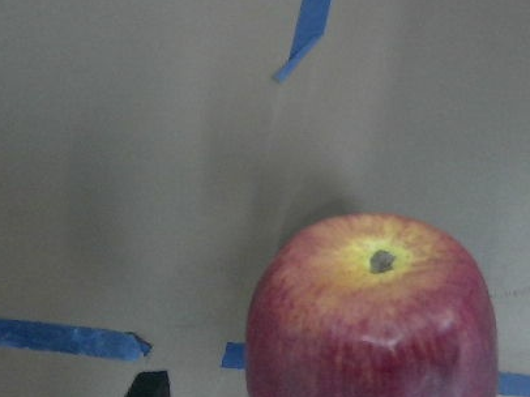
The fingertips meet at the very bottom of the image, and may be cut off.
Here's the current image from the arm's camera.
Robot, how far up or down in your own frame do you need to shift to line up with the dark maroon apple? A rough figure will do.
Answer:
It's 1 centimeter up.
